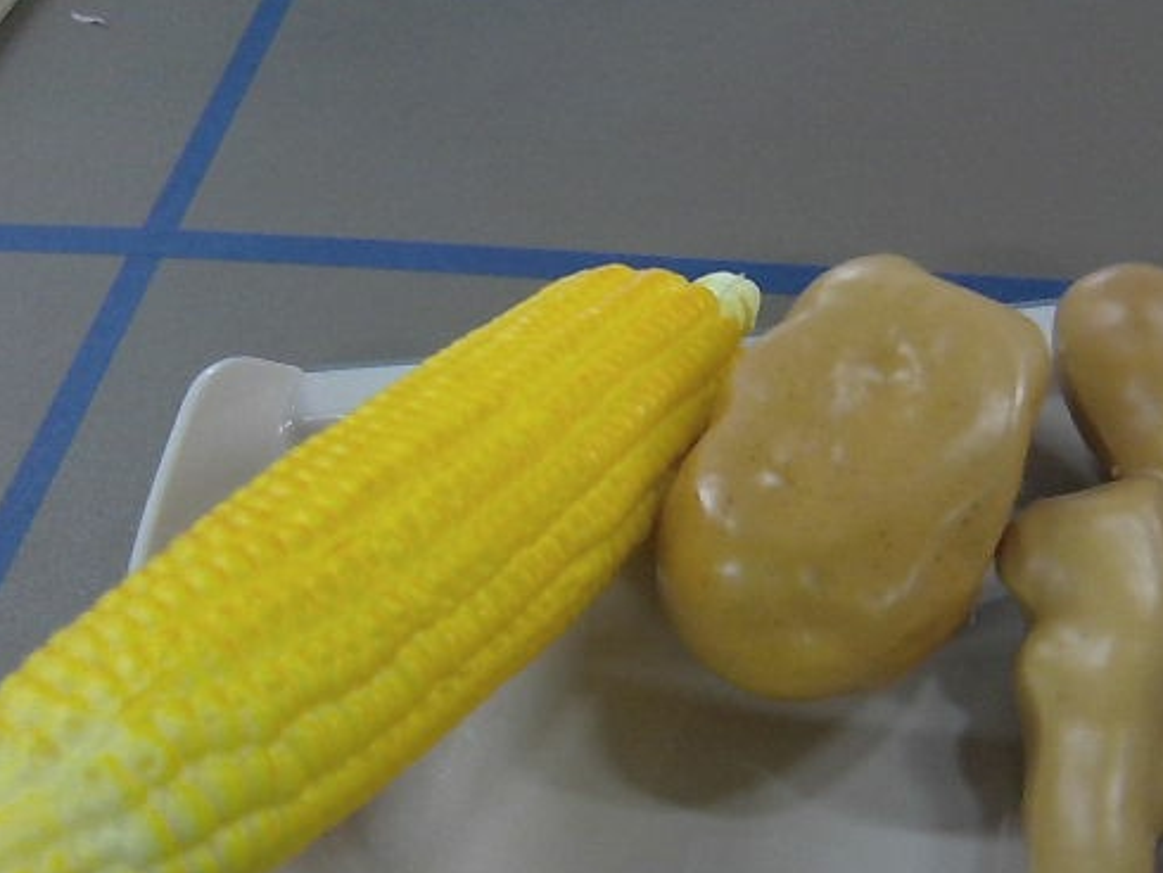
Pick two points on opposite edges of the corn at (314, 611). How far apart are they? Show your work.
Actual span ≈ 4.6 cm
Edge pixels: (228, 501), (422, 750)
Span in pixels = √((422 - 228)² + (750 - 501)²) = 316 px
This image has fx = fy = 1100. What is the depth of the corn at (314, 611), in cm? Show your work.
Depth = focal length × actual span / span in pixels = 1100 × 4.6 / 316 = 16.0 cm
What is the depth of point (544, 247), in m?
0.288
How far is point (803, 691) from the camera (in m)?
0.185
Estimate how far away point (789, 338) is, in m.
0.190
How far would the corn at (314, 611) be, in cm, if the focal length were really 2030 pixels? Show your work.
Depth = focal length × actual span / span in pixels = 2030 × 4.6 / 316 = 29.6 cm
